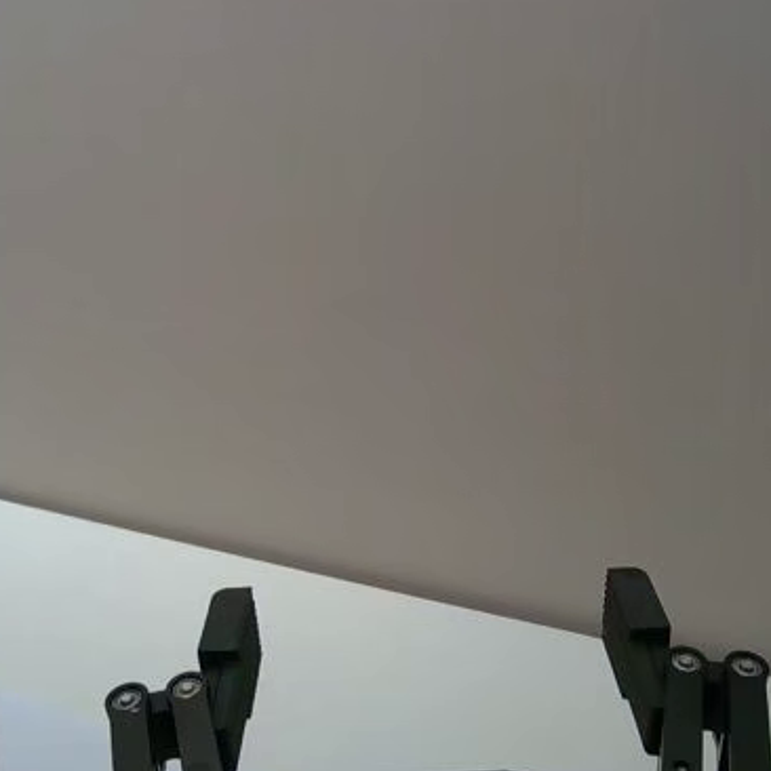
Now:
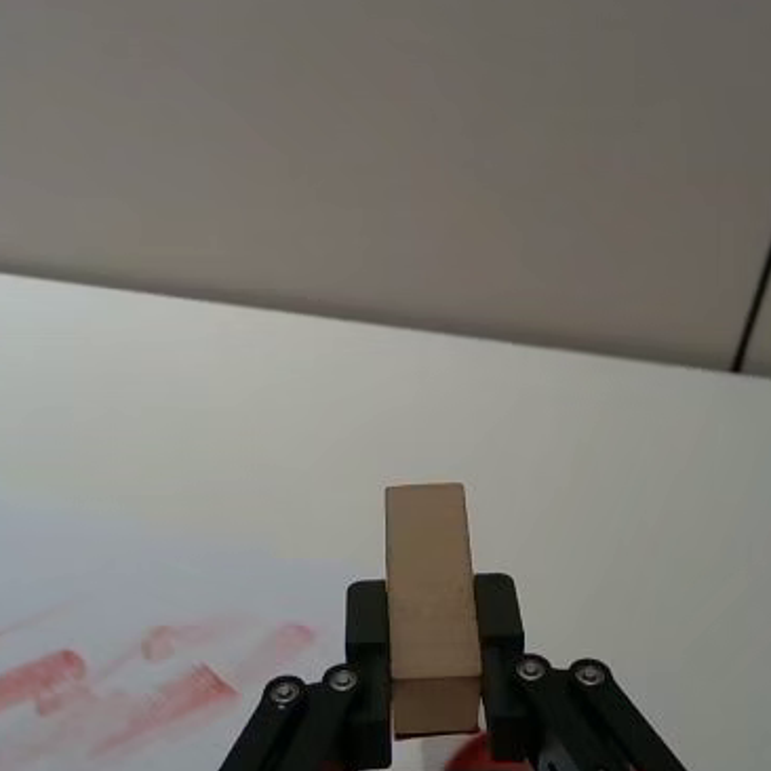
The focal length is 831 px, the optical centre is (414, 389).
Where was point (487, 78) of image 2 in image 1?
[570, 416]
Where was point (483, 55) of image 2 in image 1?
[567, 399]
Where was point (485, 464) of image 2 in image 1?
[557, 749]
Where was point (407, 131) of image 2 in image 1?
[503, 451]
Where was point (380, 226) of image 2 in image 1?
[476, 524]
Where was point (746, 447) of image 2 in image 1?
out of view
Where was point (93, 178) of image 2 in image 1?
[244, 466]
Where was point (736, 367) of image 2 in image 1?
out of view
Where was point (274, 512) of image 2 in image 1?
out of view
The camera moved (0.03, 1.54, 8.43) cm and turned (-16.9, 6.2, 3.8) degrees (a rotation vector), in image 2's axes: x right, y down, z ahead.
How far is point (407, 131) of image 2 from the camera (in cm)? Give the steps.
Same point in image 1: (503, 451)
Lens distortion: small
Corrected for the turn = (503, 451) rotated by (16.9, -6.2, -3.8) degrees = (409, 200)
Disparity in y = 200 - 131 = 69 px
Pixels from centre = 200 - 389 = -189 px
Depth = (focal length * move down - pixels from centre * move ahead) / disparity = (831 * 1.54 - (-189) * 8.43) / 69 = (1279.74 - (-1593.27)) / 69 = 2873.01 / 69 = 41.6 cm
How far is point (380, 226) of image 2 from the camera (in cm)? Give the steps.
Same point in image 1: (476, 524)
Lens distortion: small
Corrected for the turn = (476, 524) rotated by (16.9, -6.2, -3.8) degrees = (386, 276)
Disparity in y = 276 - 226 = 50 px
Pixels from centre = 276 - 389 = -113 px
Depth = (focal length * move down - pixels from centre * move ahead) / disparity = (831 * 1.54 - (-113) * 8.43) / 50 = (1279.74 - (-952.59)) / 50 = 2232.33 / 50 = 44.6 cm
